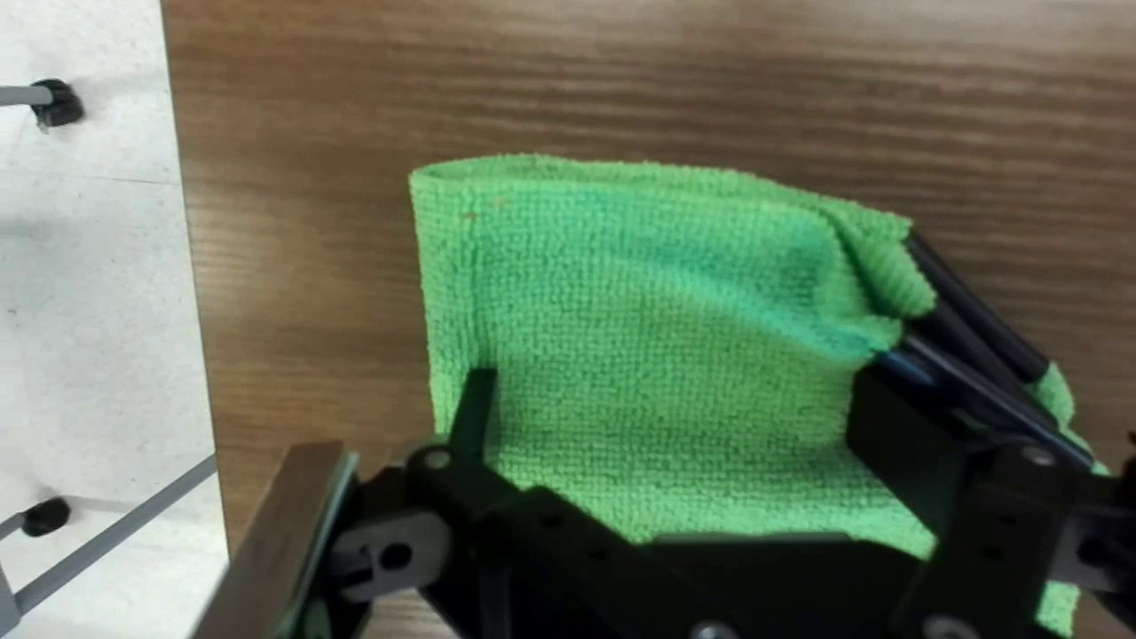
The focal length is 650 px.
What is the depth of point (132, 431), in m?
1.02
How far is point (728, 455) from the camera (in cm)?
15.3
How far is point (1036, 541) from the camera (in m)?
0.09
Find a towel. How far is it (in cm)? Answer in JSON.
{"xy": [676, 298], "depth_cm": 14.8}
